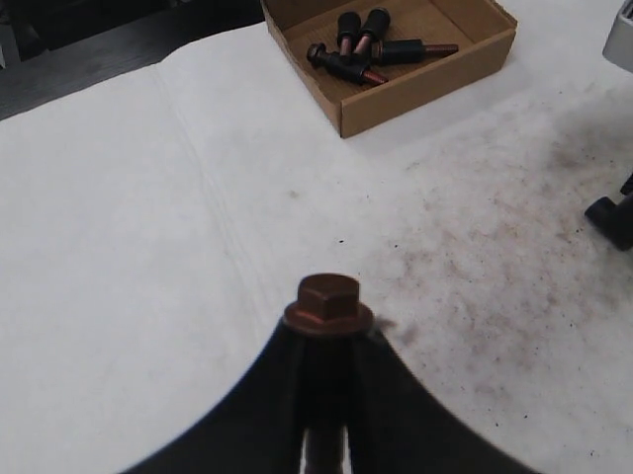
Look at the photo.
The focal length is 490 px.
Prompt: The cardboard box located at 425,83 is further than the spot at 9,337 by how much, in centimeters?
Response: roughly 5.2 centimeters

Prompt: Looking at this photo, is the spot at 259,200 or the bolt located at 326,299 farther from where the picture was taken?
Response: the spot at 259,200

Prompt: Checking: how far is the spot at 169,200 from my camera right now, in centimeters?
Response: roughly 37.0 centimeters

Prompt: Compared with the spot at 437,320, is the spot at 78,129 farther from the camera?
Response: yes

